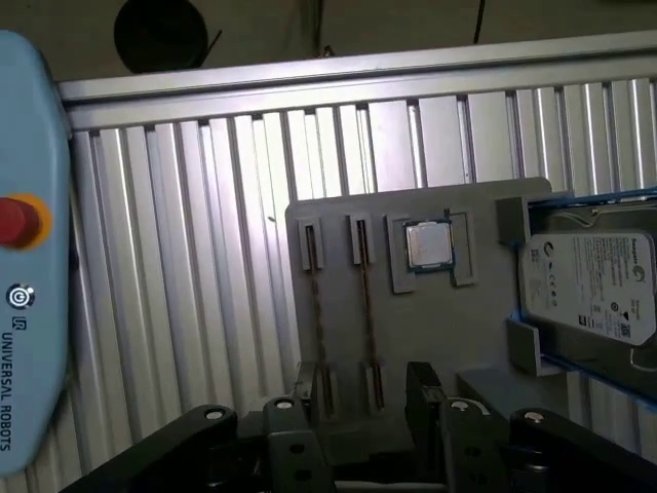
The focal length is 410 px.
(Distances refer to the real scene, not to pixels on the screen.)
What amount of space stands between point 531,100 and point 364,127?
0.438 ft

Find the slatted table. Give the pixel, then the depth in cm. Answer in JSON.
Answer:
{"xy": [186, 258], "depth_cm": 30.4}

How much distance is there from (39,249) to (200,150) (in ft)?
0.41

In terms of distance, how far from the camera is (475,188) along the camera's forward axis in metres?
0.31

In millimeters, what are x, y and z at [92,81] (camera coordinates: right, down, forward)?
(-171, -122, 291)

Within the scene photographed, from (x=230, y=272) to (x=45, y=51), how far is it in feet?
3.75

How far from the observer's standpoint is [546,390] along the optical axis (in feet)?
1.05

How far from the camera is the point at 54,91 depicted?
0.27 m

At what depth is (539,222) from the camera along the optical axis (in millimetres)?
275

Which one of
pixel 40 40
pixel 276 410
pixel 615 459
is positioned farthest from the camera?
pixel 40 40

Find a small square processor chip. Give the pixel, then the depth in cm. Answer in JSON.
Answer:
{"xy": [428, 245], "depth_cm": 29.6}

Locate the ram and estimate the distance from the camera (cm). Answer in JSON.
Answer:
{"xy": [366, 309], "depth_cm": 30.4}

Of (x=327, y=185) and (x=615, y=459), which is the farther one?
(x=327, y=185)

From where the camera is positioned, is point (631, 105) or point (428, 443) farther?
point (631, 105)

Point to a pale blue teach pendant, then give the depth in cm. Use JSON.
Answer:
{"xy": [31, 258], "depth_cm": 26.4}

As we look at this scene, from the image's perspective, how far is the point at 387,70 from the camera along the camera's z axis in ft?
1.00

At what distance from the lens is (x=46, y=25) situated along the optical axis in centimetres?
105.5

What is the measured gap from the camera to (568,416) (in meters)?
0.32

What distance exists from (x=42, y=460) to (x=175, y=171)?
0.24 m

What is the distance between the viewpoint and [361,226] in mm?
286

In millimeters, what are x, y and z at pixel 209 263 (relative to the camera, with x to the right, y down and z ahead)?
(-90, 9, 305)

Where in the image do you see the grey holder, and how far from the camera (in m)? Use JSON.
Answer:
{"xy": [462, 329], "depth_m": 0.311}
